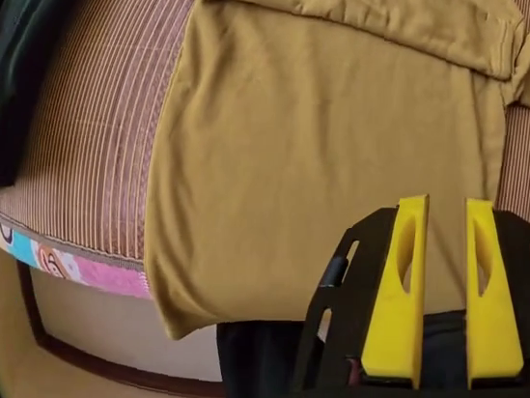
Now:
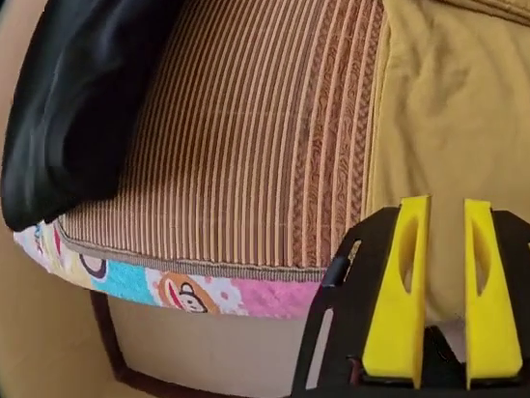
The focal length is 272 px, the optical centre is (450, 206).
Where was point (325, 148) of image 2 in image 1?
[125, 155]
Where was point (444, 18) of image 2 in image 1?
[240, 24]
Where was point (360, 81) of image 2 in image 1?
[157, 93]
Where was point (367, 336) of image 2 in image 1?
on the gripper
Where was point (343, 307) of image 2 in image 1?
on the gripper
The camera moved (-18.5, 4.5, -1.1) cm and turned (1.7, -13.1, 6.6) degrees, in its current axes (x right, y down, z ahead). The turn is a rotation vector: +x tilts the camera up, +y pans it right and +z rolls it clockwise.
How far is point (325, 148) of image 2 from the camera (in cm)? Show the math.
Match in image 1: (125, 155)
Lens distortion: too large to triangulate
Estimated depth ~ 23.7 cm
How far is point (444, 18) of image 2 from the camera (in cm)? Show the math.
Match in image 1: (240, 24)
Lens distortion: too large to triangulate
Estimated depth ~ 25.9 cm
